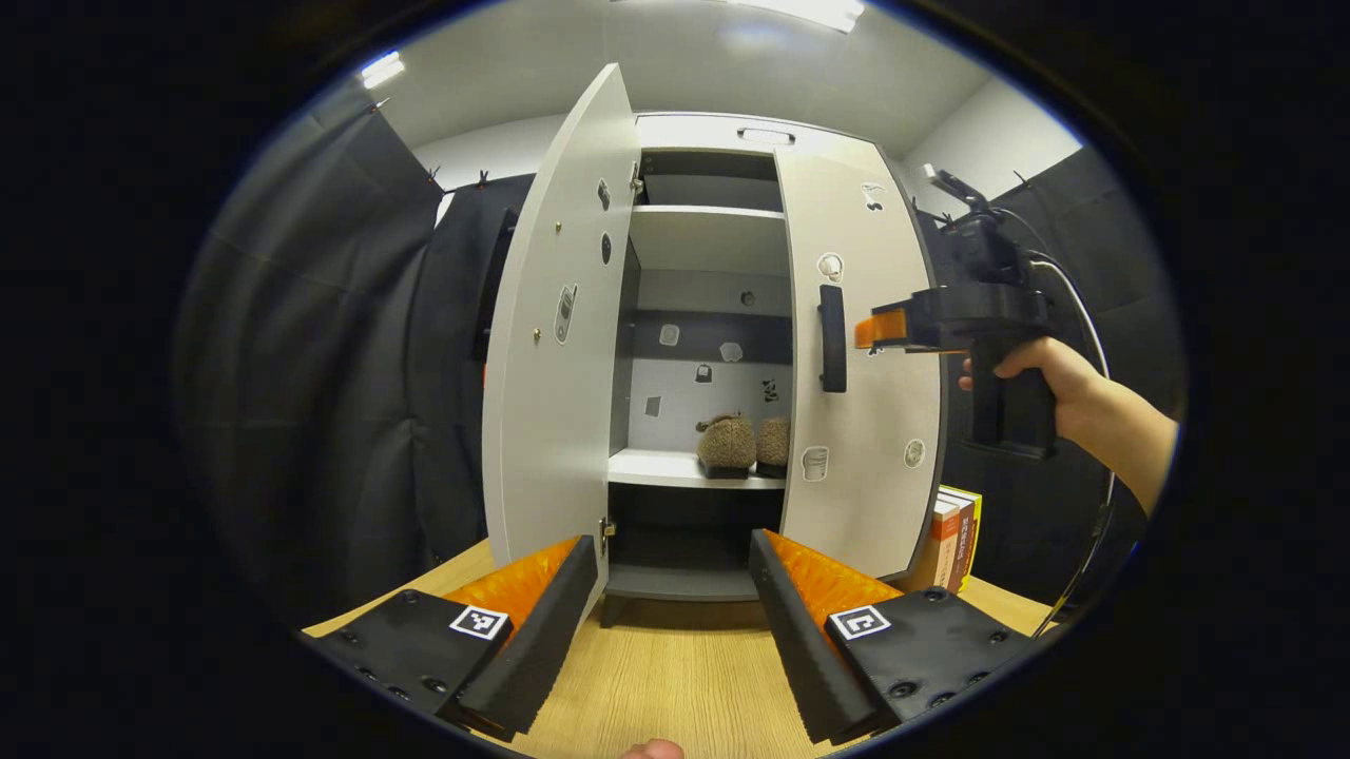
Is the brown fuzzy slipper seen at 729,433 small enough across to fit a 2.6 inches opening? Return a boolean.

false

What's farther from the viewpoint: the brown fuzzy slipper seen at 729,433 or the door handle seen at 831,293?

The brown fuzzy slipper is the more distant one.

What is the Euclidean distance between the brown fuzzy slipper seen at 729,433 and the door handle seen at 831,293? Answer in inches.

They're about 10.3 inches apart.

